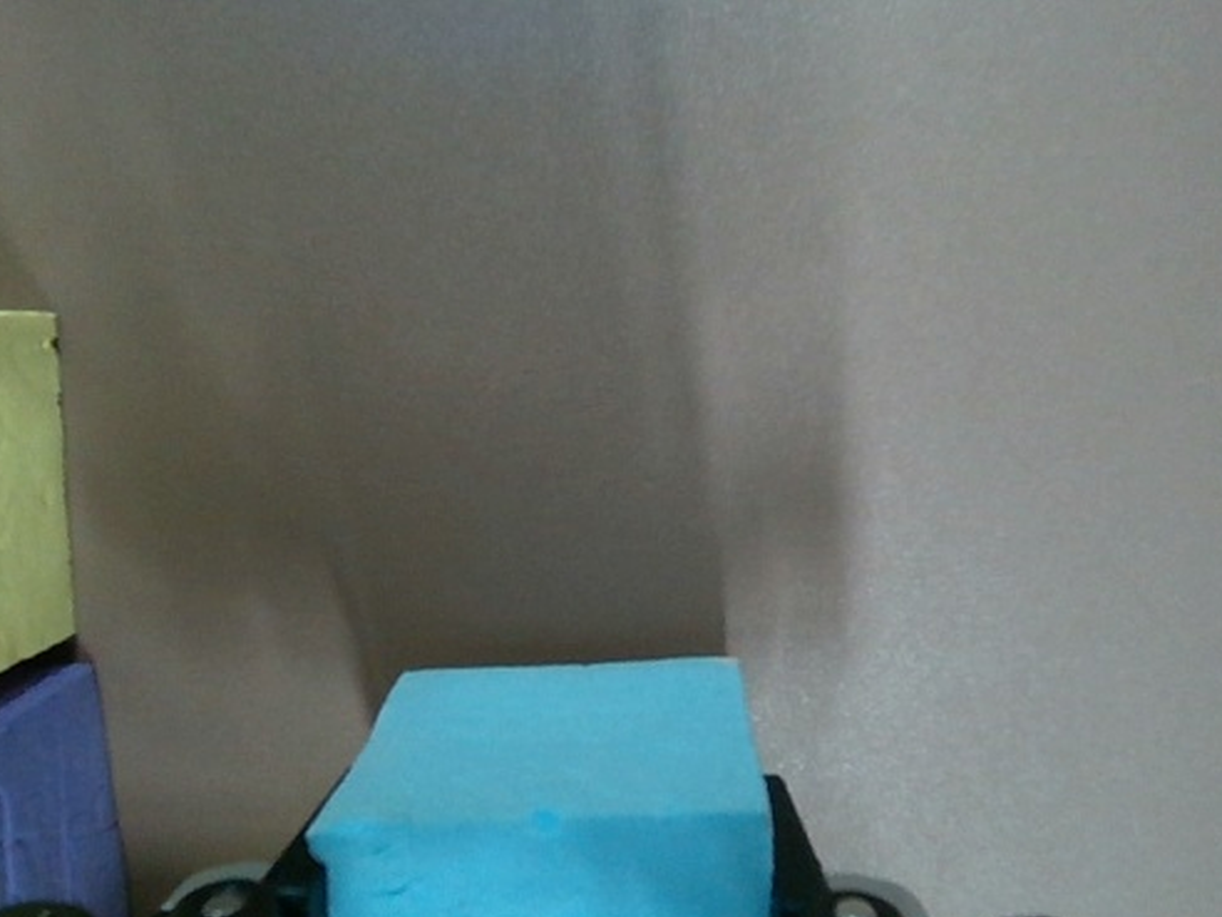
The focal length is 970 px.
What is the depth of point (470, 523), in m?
0.181
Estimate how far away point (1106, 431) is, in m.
0.172
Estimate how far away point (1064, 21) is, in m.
0.161
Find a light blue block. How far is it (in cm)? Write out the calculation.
Location: (545, 841)
Opposite edges: (324, 864), (771, 864)
Size in pixels = 771 - 324 = 447 px
Actual size: about 5.8 cm
Depth = focal length * actual size / size in pixels = 970 * 5.8 / 447 = 12.6 cm
